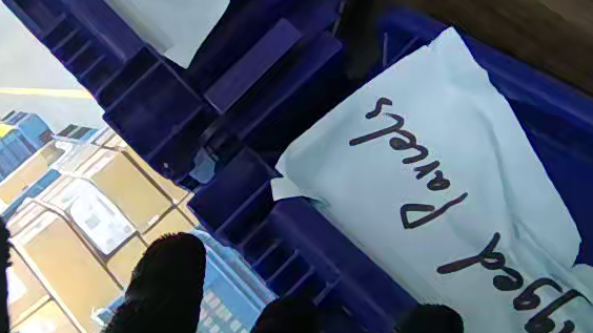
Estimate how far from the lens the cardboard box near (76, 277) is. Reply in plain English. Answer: Roughly 54.5 centimetres.
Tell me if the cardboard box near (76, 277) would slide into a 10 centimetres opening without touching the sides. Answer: yes
